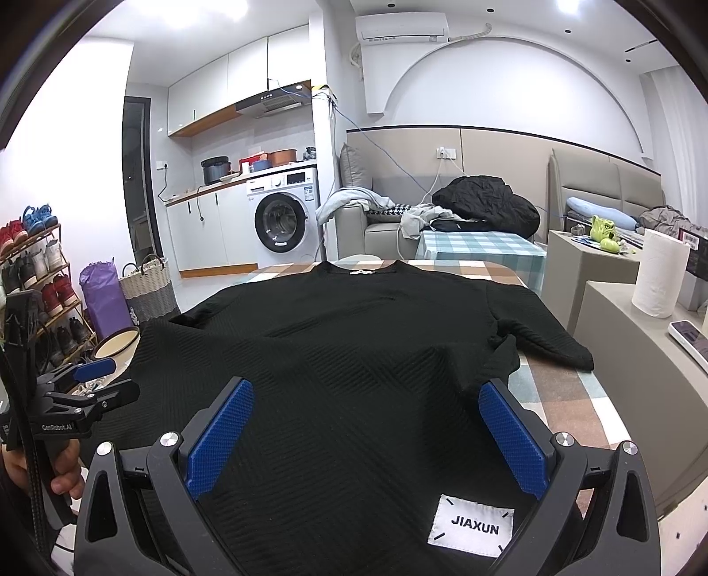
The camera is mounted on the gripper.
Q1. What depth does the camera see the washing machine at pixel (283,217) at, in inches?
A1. About 91.0 inches.

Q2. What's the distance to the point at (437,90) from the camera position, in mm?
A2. About 2110 millimeters.

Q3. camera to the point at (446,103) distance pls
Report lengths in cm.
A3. Its depth is about 215.3 centimeters.

